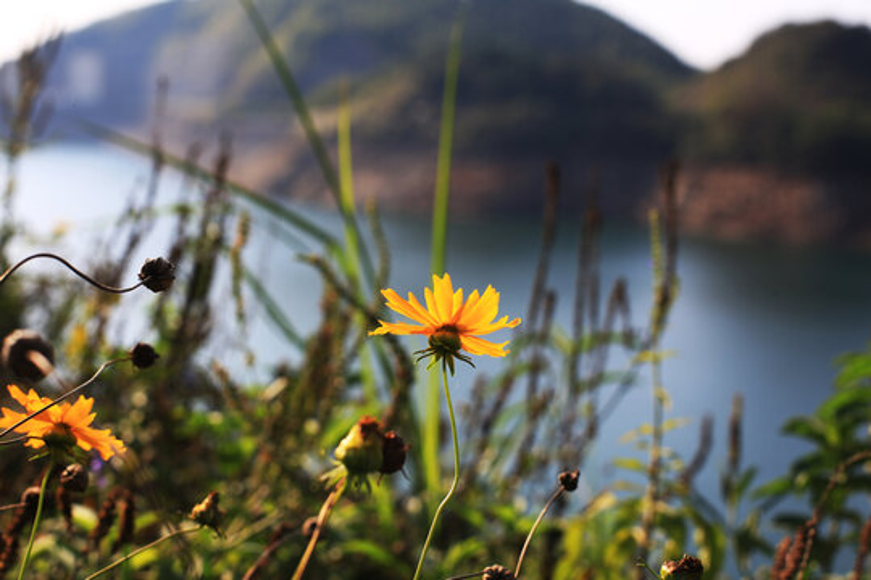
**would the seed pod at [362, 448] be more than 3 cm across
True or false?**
false

